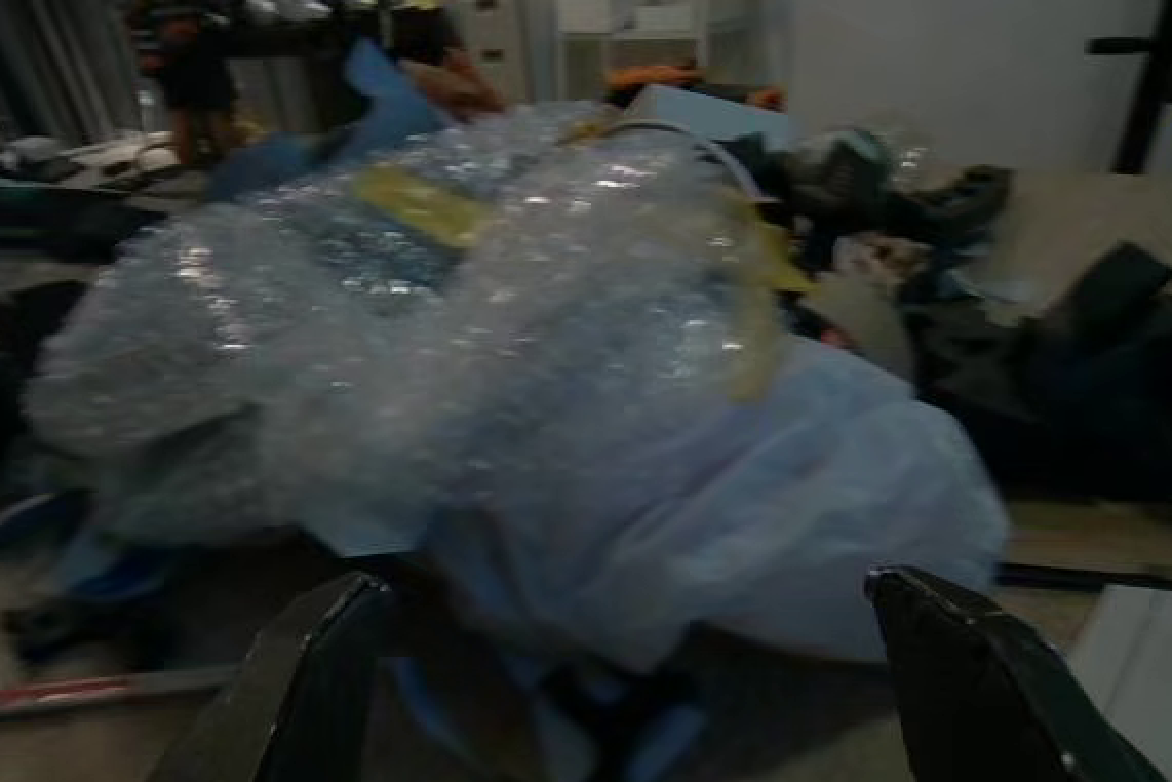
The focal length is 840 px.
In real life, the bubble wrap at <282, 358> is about 188 mm long.
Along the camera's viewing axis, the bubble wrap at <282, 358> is 188 mm out.
